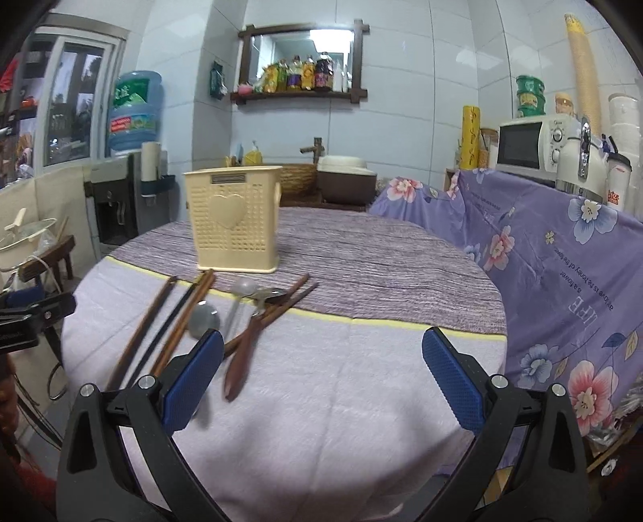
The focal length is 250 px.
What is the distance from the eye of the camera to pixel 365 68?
107.4cm

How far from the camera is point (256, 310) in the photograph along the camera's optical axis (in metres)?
0.254

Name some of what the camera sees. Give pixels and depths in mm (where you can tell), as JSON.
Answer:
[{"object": "purple striped runner", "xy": [382, 257], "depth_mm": 442}, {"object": "floral purple cover", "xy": [563, 272]}, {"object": "microwave", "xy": [526, 144]}, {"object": "pale pink cloth", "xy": [342, 401], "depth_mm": 167}, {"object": "wooden-handled spoon", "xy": [245, 349], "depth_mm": 203}]

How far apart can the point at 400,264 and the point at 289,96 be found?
4.023 ft

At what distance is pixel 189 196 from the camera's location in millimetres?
316

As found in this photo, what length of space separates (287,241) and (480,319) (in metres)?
0.384

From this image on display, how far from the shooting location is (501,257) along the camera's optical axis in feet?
2.065

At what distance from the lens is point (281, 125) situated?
1254mm

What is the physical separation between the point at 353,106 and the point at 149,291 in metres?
1.326

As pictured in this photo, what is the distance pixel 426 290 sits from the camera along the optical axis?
32.6cm

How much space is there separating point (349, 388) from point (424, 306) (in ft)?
0.520

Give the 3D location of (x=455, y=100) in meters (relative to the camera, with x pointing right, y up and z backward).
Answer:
(0.785, 0.936, -1.074)

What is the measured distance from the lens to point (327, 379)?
0.188 metres

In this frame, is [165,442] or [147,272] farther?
[147,272]

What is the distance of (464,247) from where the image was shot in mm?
917

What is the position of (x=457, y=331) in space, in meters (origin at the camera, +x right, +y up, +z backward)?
(0.154, -0.083, -0.243)

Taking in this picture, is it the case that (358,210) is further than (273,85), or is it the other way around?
(273,85)

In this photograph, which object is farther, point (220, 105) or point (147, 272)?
point (220, 105)
